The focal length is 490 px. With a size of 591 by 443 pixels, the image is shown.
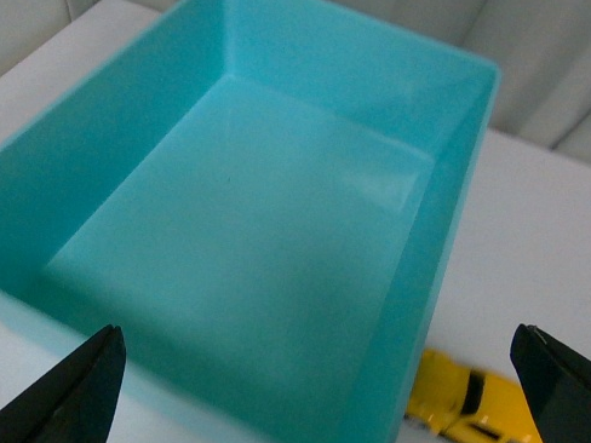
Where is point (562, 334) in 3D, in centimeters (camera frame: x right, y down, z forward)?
(20.0, 8.5, 37.1)

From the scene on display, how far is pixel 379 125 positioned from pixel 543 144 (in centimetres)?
17.4

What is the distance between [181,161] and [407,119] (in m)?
0.201

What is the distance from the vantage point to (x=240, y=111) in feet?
1.481

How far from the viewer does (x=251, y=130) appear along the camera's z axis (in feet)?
1.441

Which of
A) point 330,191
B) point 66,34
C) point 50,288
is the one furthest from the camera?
point 66,34

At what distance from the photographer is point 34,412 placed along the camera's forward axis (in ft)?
0.230

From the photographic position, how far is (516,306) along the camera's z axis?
1.243ft

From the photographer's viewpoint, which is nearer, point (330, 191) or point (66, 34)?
point (330, 191)

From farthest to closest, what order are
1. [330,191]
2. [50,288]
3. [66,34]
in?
[66,34], [330,191], [50,288]

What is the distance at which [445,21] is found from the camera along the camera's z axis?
0.428 meters

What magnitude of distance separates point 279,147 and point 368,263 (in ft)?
0.440

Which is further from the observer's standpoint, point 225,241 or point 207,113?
point 207,113

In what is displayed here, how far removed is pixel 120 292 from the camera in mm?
322

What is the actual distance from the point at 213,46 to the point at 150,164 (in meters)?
0.127

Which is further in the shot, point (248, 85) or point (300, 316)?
point (248, 85)

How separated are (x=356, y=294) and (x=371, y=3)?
26.0cm

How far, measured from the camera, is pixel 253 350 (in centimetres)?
31.7

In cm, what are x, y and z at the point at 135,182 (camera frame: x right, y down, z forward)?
(-12.8, -3.1, 38.0)

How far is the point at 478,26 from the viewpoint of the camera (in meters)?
0.419

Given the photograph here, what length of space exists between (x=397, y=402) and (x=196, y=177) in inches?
10.18

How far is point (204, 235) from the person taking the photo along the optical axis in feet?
1.192

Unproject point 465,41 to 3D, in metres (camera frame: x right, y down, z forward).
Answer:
(0.149, -0.158, 0.434)
